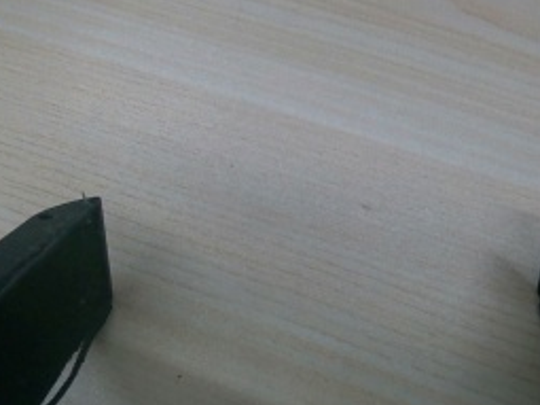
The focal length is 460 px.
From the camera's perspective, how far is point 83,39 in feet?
0.434

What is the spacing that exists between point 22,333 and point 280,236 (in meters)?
0.057

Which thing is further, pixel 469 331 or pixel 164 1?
pixel 164 1

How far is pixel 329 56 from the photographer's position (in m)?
0.127

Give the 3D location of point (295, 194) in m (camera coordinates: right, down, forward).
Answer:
(0.006, -0.002, 0.110)

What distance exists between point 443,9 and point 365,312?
9.4 centimetres

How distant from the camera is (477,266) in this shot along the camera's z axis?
101mm

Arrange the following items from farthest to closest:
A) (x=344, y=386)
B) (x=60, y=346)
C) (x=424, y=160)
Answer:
1. (x=424, y=160)
2. (x=344, y=386)
3. (x=60, y=346)

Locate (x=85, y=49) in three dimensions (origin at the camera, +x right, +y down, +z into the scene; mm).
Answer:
(-52, -43, 131)

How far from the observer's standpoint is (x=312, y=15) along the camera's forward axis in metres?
0.134

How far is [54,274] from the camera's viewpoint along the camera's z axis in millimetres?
68

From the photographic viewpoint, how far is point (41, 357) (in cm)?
6.6

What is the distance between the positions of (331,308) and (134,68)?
8.3 cm

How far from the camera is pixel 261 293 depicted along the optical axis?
0.329ft

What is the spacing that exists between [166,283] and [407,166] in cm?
6.3

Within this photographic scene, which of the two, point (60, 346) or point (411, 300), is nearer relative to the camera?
point (60, 346)

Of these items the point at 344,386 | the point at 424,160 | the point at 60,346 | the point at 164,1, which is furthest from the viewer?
the point at 164,1

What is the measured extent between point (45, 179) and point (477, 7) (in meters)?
0.130

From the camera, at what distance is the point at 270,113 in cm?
11.9

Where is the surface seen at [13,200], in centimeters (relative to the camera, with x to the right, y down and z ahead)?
(-6.1, -0.1, 11.1)

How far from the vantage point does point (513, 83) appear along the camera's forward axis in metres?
0.121

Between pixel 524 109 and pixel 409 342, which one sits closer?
pixel 409 342

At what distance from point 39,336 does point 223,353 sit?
0.131 ft
